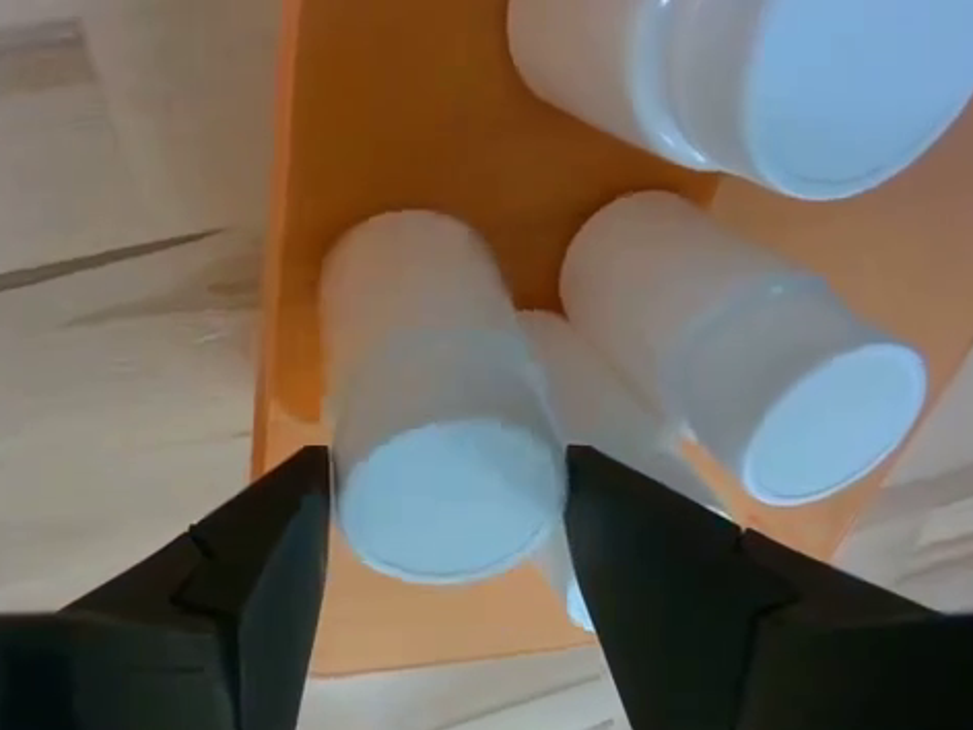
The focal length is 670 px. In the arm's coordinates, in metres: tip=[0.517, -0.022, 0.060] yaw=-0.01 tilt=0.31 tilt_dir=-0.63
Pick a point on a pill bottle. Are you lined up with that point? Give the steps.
Pill bottle: pixel (433, 442)
Going straight down, the gripper lands at: (460, 480)
Error right in the picture ≈ -0.008 m
Error up in the picture ≈ 0.015 m
Picture right, in the arm's axes = (cos(yaw), sin(yaw)) = (cos(-0.01), sin(-0.01)) = (1.000, -0.010)
Picture up, in the arm's axes = (-sin(yaw), cos(yaw)) = (0.010, 1.000)
Move = error right × picture right + error up × picture up = -0.008 × (1.000, -0.010) + 0.015 × (0.010, 1.000) = (-0.008, 0.015) m
New position = tip + move = (0.517, -0.022) + (-0.008, 0.015) = (0.509, -0.007) m
Length of the move = √((-0.008)² + 0.015²) = 0.017 m
Lined up (within 0.02 m)? 0.017 < 0.02, so yes
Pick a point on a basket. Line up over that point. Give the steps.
Basket: pixel (423, 124)
Going straight down, the gripper lands at: (460, 480)
Error right in the picture ≈ 0.012 m (measured parallel to the ground, though from here the point appears left of the landing spot)
Error up in the picture ≈ 0.043 m
Picture right, in the arm's axes = (cos(yaw), sin(yaw)) = (cos(-0.01), sin(-0.01)) = (1.000, -0.010)
Picture up, in the arm's axes = (-sin(yaw), cos(yaw)) = (0.010, 1.000)
Move = error right × picture right + error up × picture up = 0.012 × (1.000, -0.010) + 0.043 × (0.010, 1.000) = (0.012, 0.043) m
New position = tip + move = (0.517, -0.022) + (0.012, 0.043) = (0.529, 0.021) m
Length of the move = √(0.012² + 0.043²) = 0.045 m
Lined up already (within 0.02 m)? 0.045 ≥ 0.02, so no
